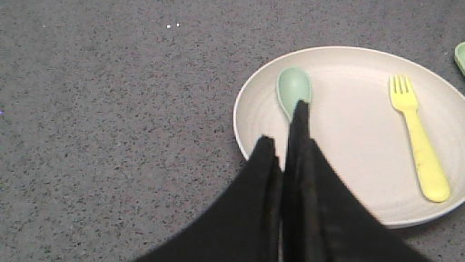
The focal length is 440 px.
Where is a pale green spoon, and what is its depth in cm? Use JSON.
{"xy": [294, 88], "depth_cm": 44.7}
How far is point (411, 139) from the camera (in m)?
0.410
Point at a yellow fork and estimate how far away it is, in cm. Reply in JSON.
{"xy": [418, 139], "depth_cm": 40.9}
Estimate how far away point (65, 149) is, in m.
0.393
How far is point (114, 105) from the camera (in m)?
0.444
